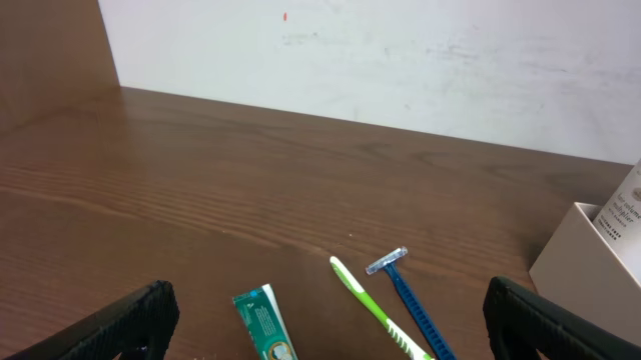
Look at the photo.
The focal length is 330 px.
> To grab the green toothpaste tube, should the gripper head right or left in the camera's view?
left
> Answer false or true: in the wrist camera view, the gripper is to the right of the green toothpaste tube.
true
